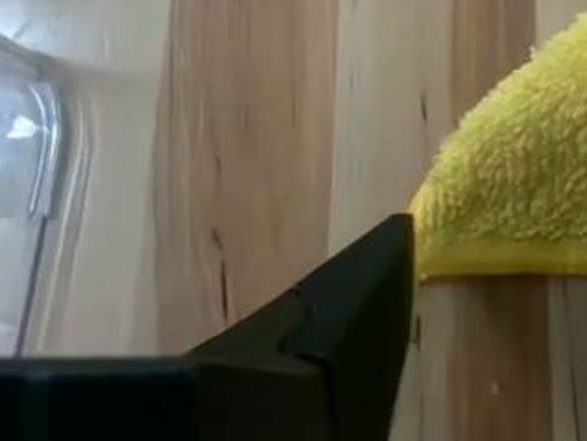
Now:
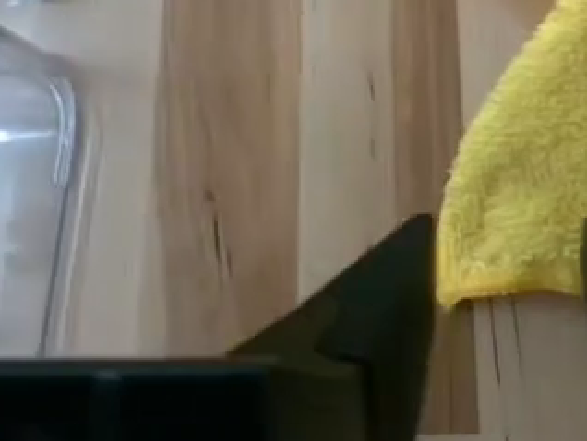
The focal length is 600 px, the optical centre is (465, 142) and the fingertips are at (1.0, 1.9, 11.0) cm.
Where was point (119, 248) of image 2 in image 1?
[104, 296]
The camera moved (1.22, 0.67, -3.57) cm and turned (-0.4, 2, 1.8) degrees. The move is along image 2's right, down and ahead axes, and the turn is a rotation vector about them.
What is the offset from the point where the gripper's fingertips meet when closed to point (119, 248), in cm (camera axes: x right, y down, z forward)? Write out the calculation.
Same point in image 1: (104, 296)
Lens distortion: small
Without the rotation = (104, 296) rotated by (0.4, -2, -1.8) degrees = (81, 307)
Disparity in y = 307 - 248 = 59 px
Pixels from centre = 307 - 142 = 165 px
Depth = (focal length · move down - pixels from centre · move ahead) / disparity = (600 · 0.67 - 165 · (-3.57)) / 59 = (402 - (-589.05)) / 59 = 991.05 / 59 = 16.8 cm
Right of the camera = (x - centre x) · depth / focal length = (119 - 465) · 16.8 / 600 = -9.7 cm
Down from the camera = (y - centre y) · depth / focal length = (248 - 142) · 16.8 / 600 = 3.0 cm
From the fingertips = (right, down, depth) - fingertips = (-9.7, 3.0, 16.8) - (1.0, 1.9, 11.0) = (-10.7, 1.1, 5.8) cm
Between the fingers? no
